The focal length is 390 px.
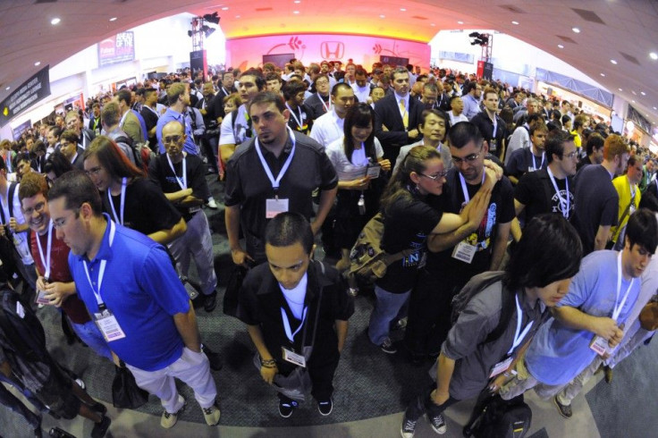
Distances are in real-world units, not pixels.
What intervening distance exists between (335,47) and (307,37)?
1.72 m

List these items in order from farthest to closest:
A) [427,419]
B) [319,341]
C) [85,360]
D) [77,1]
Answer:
1. [77,1]
2. [85,360]
3. [427,419]
4. [319,341]

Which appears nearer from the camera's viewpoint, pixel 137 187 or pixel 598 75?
pixel 137 187

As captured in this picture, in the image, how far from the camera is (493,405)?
2.26 meters

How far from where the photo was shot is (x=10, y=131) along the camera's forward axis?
440 inches

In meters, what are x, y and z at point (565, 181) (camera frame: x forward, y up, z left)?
(2.90, 0.28, -1.76)

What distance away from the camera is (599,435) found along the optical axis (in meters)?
2.49

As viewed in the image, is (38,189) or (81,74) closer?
(38,189)

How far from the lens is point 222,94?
609 centimetres

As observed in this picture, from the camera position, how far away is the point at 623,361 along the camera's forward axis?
308cm

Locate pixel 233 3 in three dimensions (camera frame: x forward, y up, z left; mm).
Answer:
(13891, 7699, 3395)

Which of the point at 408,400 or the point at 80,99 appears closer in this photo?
the point at 408,400

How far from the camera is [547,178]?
2.86m

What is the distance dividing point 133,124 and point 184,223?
2723mm

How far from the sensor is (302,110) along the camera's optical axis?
4.94m

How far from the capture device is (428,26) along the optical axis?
808 inches

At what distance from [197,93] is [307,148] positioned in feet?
23.5

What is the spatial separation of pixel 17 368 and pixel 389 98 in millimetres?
3885

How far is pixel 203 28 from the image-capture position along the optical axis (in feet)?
51.1

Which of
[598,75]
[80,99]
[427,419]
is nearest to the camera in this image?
[427,419]

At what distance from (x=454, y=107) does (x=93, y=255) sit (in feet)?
15.9

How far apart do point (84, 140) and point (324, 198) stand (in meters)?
3.57

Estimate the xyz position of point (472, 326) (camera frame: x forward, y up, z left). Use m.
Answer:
(1.64, -0.45, -0.60)
